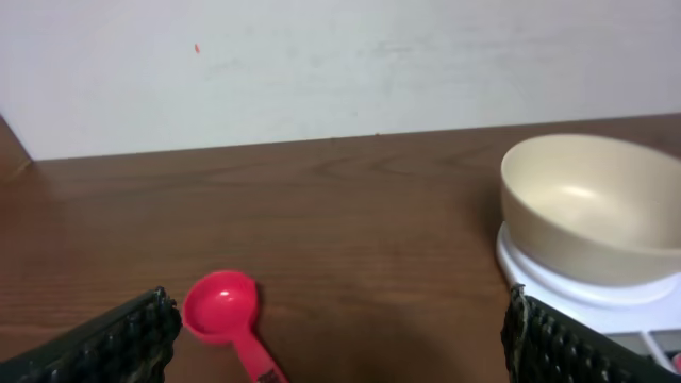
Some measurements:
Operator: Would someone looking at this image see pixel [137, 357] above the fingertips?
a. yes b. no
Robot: b
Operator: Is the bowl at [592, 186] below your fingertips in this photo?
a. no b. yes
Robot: a
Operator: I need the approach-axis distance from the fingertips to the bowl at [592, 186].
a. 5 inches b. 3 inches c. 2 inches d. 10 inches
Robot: d
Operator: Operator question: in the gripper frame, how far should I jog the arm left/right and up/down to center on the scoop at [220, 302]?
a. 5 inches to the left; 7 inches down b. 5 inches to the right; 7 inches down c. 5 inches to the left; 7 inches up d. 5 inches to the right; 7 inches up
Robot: a
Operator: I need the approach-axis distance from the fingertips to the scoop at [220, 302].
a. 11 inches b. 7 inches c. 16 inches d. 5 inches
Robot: b
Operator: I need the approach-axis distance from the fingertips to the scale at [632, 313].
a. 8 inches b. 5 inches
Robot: b
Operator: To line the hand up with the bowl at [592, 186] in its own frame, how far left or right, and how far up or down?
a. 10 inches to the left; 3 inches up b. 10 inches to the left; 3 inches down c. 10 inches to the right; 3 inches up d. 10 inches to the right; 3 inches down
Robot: d
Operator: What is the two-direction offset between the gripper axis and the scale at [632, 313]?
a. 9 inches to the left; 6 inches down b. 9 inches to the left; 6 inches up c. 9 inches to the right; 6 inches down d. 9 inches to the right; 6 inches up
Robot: c
